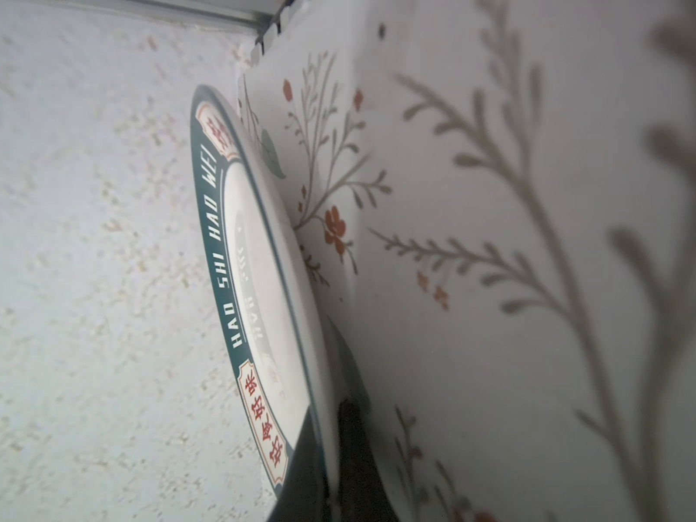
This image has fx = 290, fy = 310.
The image puts pixel (340, 69) at a depth of 7.4 centimetres.
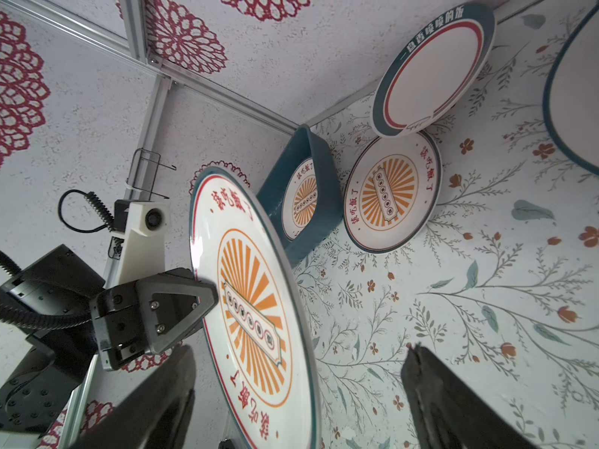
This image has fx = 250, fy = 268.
The image puts pixel (517, 146) at a depth of 24.6 centimetres.
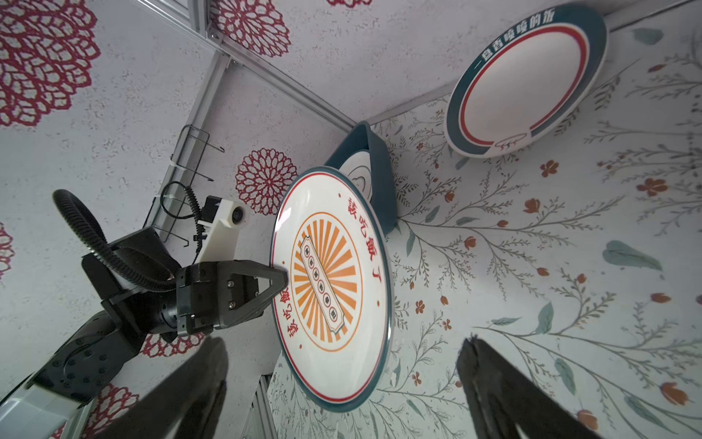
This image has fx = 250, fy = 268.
The image puts pixel (560, 164) at a depth of 24.9 centimetres.
